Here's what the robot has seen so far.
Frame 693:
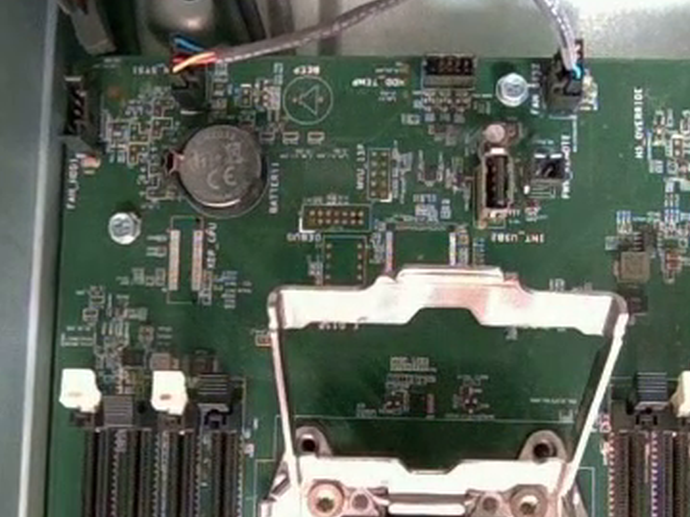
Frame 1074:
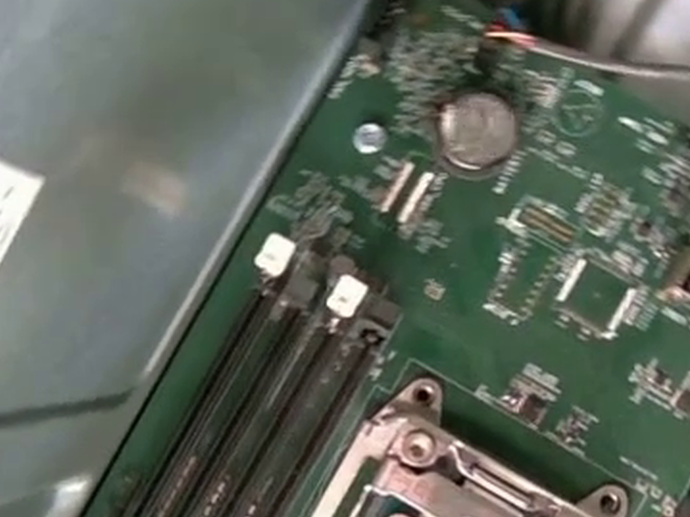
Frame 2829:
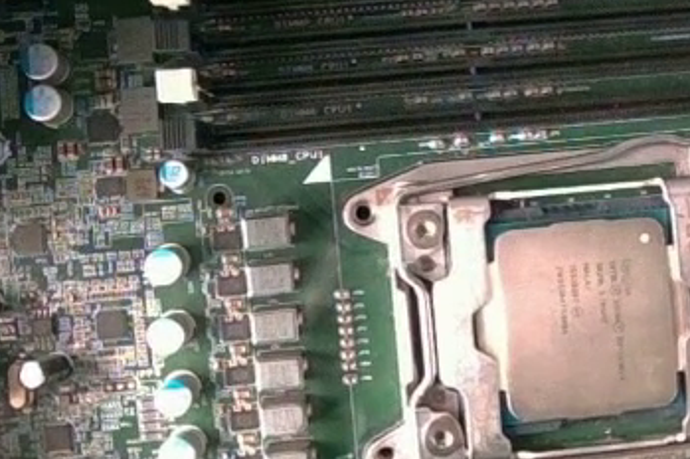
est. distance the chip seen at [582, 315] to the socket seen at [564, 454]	3.2cm
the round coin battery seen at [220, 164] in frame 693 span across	2.2cm
